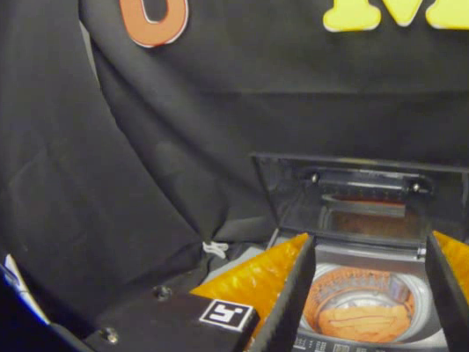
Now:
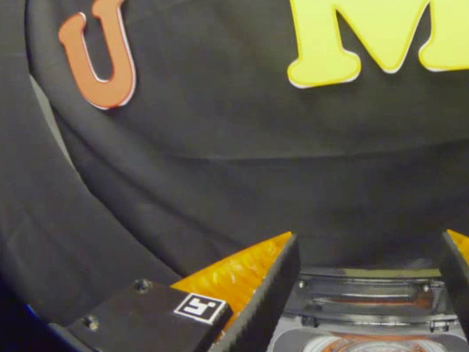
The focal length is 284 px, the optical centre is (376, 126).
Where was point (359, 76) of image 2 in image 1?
[378, 26]
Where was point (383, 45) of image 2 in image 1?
[399, 4]
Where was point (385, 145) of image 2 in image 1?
[393, 88]
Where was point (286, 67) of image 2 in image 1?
[322, 13]
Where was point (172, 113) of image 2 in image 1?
[214, 51]
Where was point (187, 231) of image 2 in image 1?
[202, 169]
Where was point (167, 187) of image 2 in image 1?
[193, 121]
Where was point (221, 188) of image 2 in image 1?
[245, 122]
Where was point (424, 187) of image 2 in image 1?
[422, 130]
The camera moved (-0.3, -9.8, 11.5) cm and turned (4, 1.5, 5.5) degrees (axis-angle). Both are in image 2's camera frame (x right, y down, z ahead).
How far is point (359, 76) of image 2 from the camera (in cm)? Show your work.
In image 1: (378, 26)
Lens distortion: too large to triangulate
Depth by eye ≈ 45.3 cm
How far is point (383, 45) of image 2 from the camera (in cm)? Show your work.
In image 1: (399, 4)
Lens distortion: too large to triangulate
Depth by eye ≈ 42.2 cm
